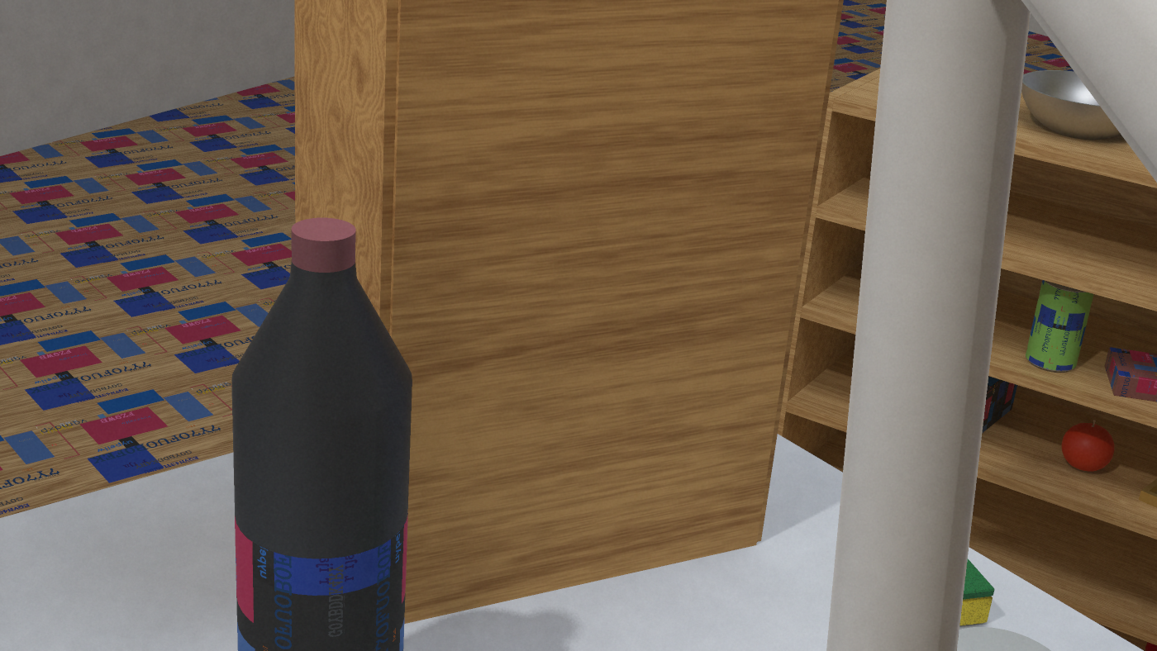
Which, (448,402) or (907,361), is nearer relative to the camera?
(907,361)

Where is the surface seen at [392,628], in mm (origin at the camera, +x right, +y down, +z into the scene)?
(-97, 158, 777)

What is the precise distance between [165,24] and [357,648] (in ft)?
11.821

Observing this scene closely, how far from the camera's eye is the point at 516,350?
35.12 inches

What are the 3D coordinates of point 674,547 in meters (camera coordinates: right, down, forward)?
(0.066, 0.152, 1.019)

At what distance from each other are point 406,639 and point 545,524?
11.4 cm

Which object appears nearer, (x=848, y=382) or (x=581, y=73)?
(x=581, y=73)

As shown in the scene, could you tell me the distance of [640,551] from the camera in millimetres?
1006

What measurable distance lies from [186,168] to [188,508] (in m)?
2.853

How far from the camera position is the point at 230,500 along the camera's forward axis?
1055 mm

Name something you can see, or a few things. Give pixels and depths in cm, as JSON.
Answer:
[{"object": "bottle", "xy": [321, 462], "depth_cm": 70.6}]

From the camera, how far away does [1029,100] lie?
6.150 ft

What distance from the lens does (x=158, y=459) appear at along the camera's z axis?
2.474 m

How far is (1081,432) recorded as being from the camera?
2004mm

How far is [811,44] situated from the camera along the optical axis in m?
0.896

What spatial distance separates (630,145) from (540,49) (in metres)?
0.087

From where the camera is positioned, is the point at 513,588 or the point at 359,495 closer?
the point at 359,495

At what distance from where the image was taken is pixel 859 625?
0.500 meters
